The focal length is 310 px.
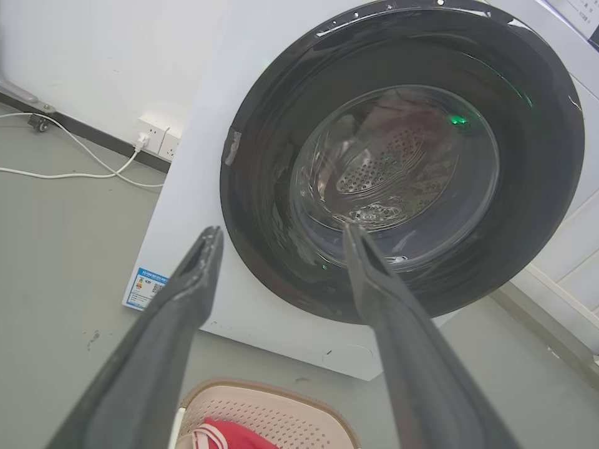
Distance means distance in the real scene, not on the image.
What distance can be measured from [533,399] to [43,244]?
5.392ft

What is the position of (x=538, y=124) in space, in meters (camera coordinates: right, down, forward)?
(0.302, -0.127, 0.380)

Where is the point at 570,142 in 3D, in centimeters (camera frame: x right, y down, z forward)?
(34.3, -10.4, 37.9)

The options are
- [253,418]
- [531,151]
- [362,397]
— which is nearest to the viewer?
[531,151]

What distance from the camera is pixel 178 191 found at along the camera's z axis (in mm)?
464

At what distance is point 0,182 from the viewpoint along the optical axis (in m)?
0.728

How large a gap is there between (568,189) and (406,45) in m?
0.300

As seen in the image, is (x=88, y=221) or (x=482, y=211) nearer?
(x=482, y=211)

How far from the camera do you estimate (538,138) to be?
15.36 inches

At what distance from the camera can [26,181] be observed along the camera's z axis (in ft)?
2.533

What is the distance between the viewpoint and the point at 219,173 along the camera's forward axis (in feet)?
1.462

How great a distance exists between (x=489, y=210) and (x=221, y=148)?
41.0cm

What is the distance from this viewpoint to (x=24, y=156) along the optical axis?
0.835 meters

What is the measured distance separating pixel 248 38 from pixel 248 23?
1.6cm

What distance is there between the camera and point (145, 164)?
1.101m

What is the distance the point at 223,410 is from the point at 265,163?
40.5cm

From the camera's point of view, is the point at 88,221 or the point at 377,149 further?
the point at 88,221

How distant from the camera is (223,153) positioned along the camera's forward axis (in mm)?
402

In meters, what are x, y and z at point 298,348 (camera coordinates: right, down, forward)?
(-0.003, 0.281, 0.700)

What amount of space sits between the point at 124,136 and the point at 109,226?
0.420 metres

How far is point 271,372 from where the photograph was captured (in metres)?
0.700

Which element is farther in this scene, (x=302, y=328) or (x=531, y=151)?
(x=302, y=328)

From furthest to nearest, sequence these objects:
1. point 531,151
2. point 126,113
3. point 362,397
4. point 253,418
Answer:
point 126,113, point 362,397, point 253,418, point 531,151
